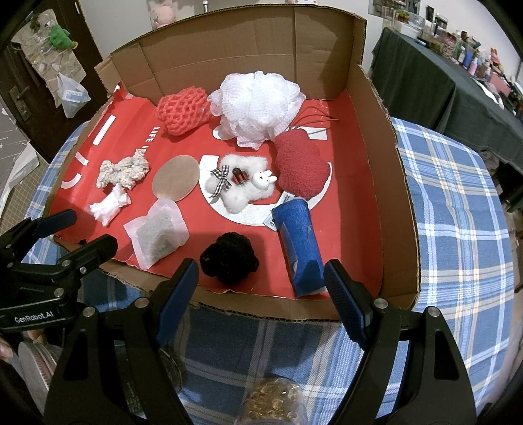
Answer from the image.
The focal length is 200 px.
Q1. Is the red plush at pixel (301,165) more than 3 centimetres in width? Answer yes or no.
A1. Yes

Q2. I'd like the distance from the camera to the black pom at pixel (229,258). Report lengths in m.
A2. 0.134

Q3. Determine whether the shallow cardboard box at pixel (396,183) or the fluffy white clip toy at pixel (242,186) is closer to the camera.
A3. shallow cardboard box

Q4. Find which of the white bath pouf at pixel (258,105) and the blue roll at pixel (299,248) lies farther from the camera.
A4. white bath pouf

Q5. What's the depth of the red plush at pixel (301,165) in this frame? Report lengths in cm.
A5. 16.3

